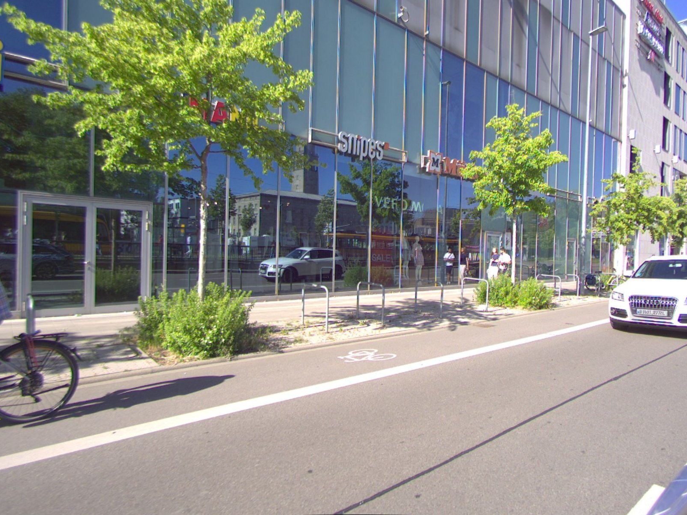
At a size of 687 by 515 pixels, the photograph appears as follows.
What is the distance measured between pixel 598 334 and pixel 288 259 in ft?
47.8

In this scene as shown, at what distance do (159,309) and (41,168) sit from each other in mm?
4137

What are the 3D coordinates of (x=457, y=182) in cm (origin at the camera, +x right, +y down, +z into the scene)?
(461, -292, 1705)

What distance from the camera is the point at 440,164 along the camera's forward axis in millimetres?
15917

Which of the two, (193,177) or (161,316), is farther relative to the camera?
(193,177)

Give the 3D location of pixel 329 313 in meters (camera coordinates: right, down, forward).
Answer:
(-0.32, 1.29, 10.13)

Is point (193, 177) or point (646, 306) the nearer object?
point (646, 306)

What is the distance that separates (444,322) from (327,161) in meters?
4.34

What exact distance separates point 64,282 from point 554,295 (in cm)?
1493

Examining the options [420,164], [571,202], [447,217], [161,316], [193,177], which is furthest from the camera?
[571,202]

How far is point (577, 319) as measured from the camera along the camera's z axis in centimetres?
1035

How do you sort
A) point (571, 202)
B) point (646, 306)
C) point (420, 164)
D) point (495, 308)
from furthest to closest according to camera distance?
point (571, 202) → point (420, 164) → point (495, 308) → point (646, 306)

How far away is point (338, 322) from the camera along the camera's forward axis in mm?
9096

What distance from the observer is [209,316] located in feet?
21.2

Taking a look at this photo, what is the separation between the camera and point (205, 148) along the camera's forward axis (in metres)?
6.97

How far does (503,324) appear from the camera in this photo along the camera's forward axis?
31.5 ft

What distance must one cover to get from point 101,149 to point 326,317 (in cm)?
543

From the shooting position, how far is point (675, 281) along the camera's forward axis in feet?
27.7

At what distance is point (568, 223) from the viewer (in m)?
23.3

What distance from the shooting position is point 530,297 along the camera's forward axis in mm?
12439

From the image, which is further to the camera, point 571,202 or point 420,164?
point 571,202

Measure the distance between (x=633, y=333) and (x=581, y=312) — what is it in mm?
3269

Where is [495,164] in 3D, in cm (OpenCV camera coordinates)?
(454, -268, 1253)
